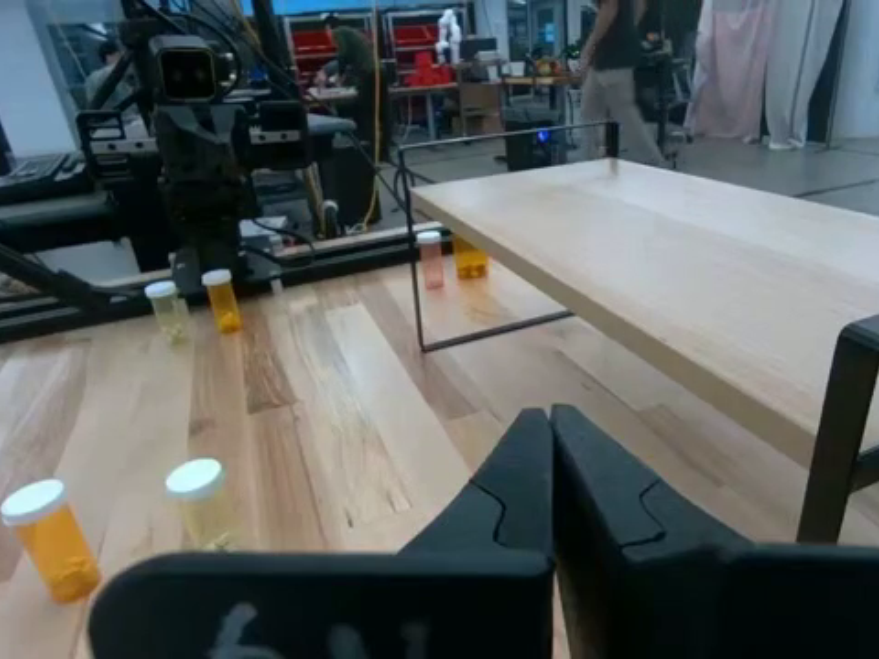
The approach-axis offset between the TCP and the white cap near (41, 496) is 14.8 centimeters.
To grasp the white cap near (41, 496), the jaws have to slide left.
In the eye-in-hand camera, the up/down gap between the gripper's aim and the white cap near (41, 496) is 12.4 centimeters down.
